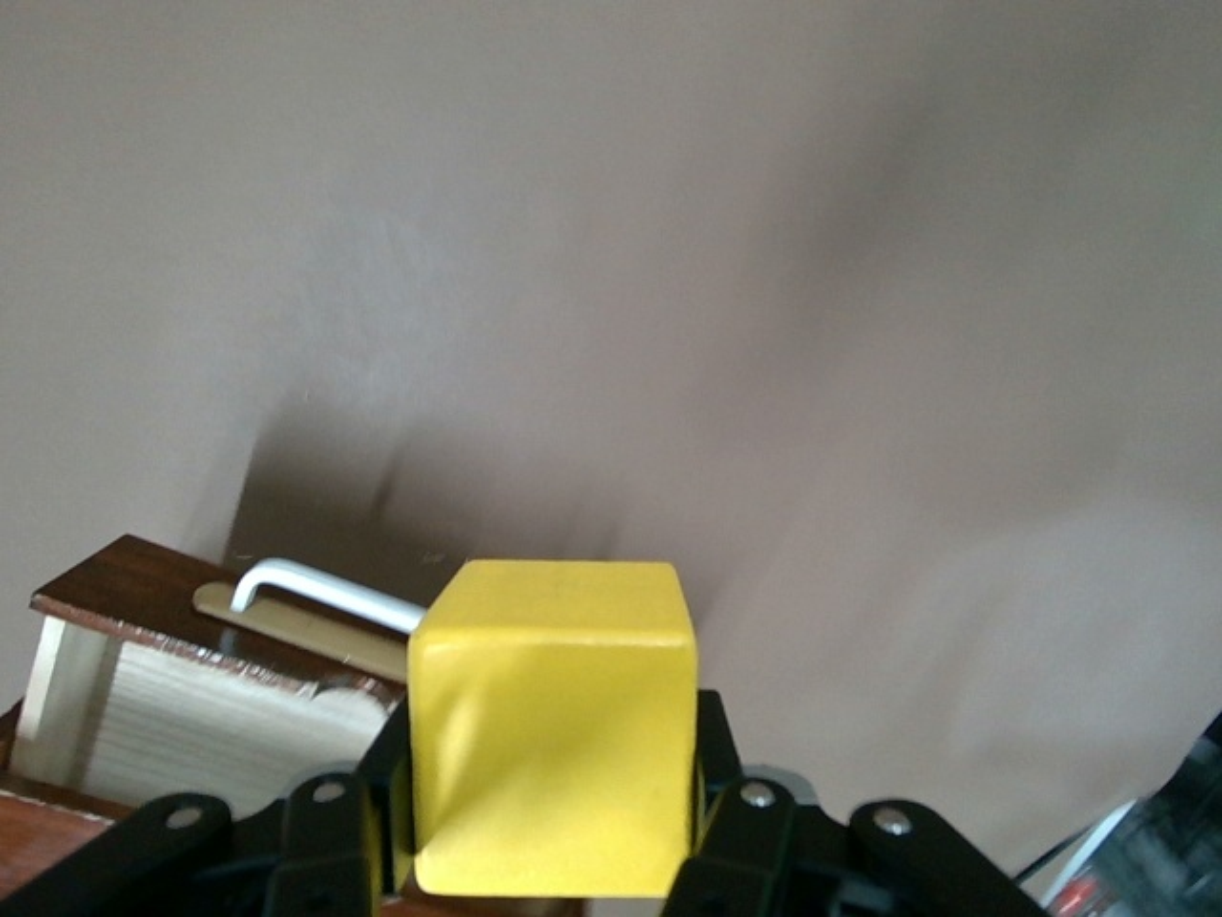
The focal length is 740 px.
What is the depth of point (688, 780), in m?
0.130
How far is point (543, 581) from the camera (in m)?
0.153
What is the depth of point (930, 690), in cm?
61.5
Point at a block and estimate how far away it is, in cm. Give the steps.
Position in the image: (548, 667)
Endpoints: (412, 727), (694, 731)
Span in pixels = √((694 − 412)² + (731 − 727)²) = 282 px
Actual span ≈ 4.9 cm
Distance from the camera = focal length × actual span / span in pixels = 740 × 4.9 / 282 = 12.9 cm
